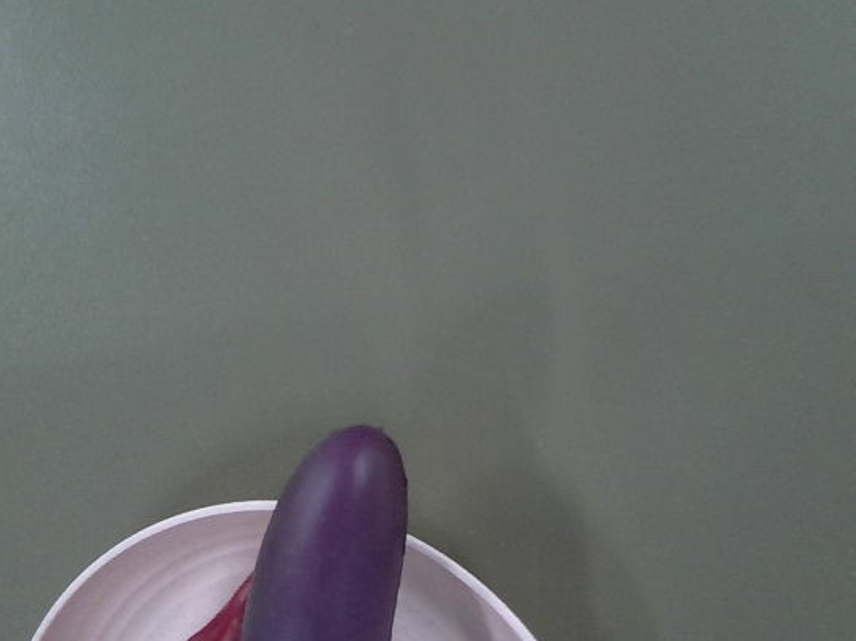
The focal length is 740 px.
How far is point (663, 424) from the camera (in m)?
0.263
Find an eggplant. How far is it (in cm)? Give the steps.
Pixel: (317, 622)
Endpoints: (252, 585), (395, 603)
Apparent size = √((395 - 252)² + (603 - 585)²) = 144 px
Actual size ≈ 4.3 cm
Depth = focal length × actual size / apparent size = 740 × 4.3 / 144 = 22.1 cm
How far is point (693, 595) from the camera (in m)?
0.263
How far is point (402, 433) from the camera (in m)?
0.283
